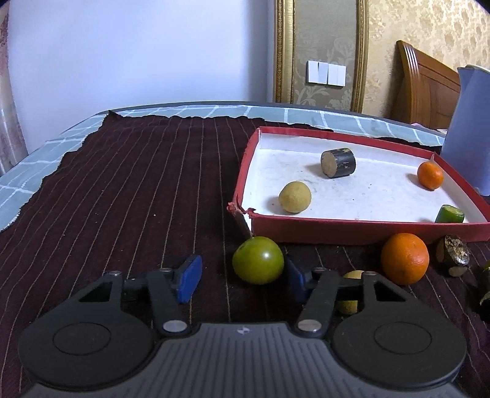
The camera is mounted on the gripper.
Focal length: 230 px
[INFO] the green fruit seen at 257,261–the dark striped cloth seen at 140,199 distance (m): 0.159
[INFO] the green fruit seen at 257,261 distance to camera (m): 0.137
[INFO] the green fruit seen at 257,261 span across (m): 0.031
